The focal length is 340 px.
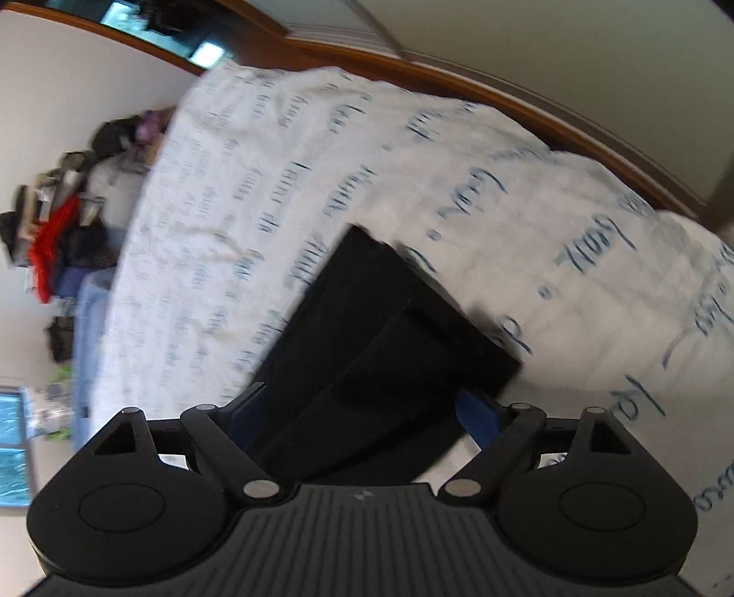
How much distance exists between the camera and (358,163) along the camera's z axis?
0.211 metres

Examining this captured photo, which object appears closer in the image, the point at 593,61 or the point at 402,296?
the point at 402,296

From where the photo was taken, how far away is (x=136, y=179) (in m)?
1.571

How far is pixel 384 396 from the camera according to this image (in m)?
0.150

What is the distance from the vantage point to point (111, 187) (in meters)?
1.499

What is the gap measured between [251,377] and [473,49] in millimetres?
609

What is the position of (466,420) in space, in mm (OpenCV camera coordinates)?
(37, 40, 118)

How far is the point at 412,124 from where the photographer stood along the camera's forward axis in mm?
196

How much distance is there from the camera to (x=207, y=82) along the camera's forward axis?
0.439 m

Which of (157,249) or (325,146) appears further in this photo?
(157,249)

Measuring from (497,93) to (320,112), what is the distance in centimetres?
53.8

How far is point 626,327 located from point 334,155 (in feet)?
0.689

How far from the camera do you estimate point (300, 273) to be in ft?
0.774

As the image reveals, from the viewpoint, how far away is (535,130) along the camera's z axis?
1.834 feet

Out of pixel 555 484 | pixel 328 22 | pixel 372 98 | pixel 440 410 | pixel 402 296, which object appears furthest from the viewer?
pixel 328 22

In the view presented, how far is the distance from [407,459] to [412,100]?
0.225 meters

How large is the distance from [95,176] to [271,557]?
2.339 meters

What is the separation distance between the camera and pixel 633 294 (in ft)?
0.396

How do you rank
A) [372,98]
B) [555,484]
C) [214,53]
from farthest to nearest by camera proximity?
[214,53] → [372,98] → [555,484]

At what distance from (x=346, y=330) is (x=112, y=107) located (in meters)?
2.520

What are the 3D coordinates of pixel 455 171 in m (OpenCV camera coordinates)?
(0.049, -0.076, 0.172)

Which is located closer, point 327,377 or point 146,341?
point 327,377

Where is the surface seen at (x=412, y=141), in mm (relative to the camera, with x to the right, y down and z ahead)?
(29, -103, 191)
